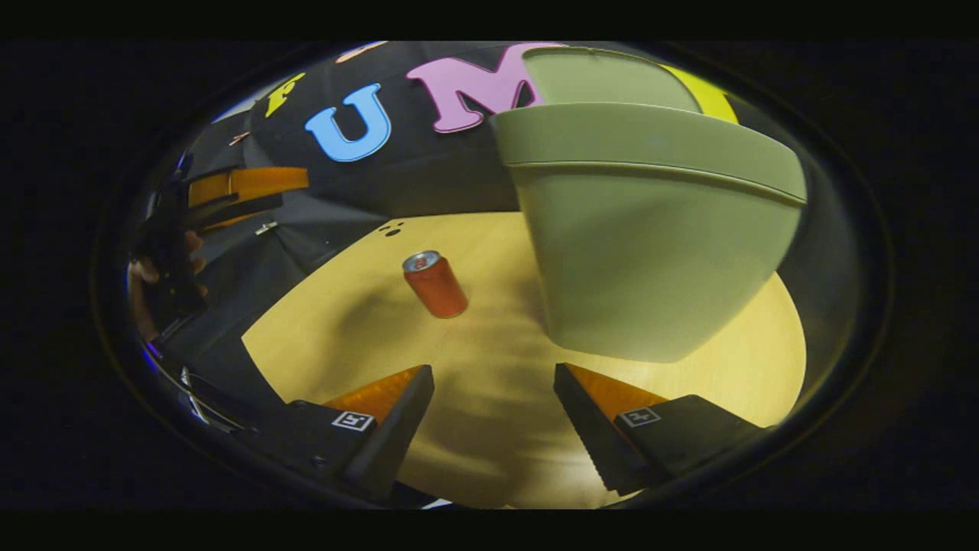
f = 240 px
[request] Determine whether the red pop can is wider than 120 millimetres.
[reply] No
